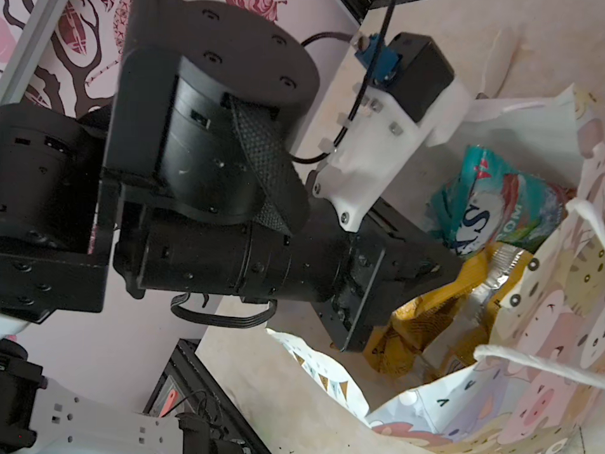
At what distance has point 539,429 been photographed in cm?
29.8

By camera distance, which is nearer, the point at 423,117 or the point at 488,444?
the point at 423,117

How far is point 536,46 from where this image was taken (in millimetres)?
562

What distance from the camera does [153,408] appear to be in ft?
2.654

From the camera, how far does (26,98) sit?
2.034 ft

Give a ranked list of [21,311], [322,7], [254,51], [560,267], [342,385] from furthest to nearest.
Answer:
[322,7], [342,385], [560,267], [21,311], [254,51]

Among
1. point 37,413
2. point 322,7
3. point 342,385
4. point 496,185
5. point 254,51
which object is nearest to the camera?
point 254,51

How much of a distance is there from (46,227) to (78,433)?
0.301 m

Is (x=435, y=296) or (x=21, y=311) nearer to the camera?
(x=21, y=311)

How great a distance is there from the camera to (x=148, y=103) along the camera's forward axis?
0.147 meters

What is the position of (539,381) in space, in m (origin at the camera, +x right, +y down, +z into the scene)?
(0.140, 0.086, 0.254)

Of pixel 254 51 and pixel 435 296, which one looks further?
pixel 435 296

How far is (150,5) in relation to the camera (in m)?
0.150

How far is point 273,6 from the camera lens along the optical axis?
2.661 feet

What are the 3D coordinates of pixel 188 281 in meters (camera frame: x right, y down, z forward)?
(-0.055, 0.025, 0.201)

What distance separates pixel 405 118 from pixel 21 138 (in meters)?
0.176

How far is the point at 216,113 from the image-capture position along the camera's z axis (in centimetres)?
14.2

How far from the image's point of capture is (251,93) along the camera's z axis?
0.140 m

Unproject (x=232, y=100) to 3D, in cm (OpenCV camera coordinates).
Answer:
(-2.3, -3.8, 13.8)

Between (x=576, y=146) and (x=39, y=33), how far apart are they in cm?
65.3

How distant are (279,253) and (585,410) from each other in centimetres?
30.0

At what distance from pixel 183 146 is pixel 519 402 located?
232mm

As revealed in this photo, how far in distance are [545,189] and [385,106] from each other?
14.8 cm
